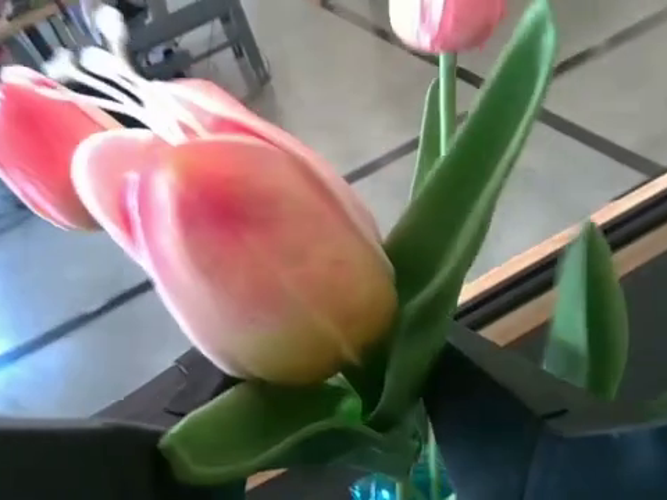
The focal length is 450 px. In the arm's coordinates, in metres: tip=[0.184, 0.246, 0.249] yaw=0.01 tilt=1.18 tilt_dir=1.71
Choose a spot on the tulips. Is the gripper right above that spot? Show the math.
Tulips: pixel (234, 264)
Going straight down, the gripper lands at: (346, 332)
Error right in the picture ≈ -0.006 m
Error up in the picture ≈ -0.020 m (measured in the arm's xy plane; from this camera angle, the point appears above the landing spot)
Picture right, in the arm's axes = (cos(yaw), sin(yaw)) = (cos(0.01), sin(0.01)) = (1.000, 0.010)
Picture up, in the arm's axes = (-sin(yaw), cos(yaw)) = (-0.010, 1.000)
Move = error right · picture right + error up · picture up = -0.006 · (1.000, 0.010) + (-0.020) · (-0.010, 1.000) = (-0.006, -0.020) m
New position = tip + move = (0.184, 0.246) + (-0.006, -0.020) = (0.178, 0.226) m
Distance to move = √((-0.006)² + (-0.020)²) = 0.021 m
Lined up (within 0.02 m)? 0.021 ≥ 0.02, so no
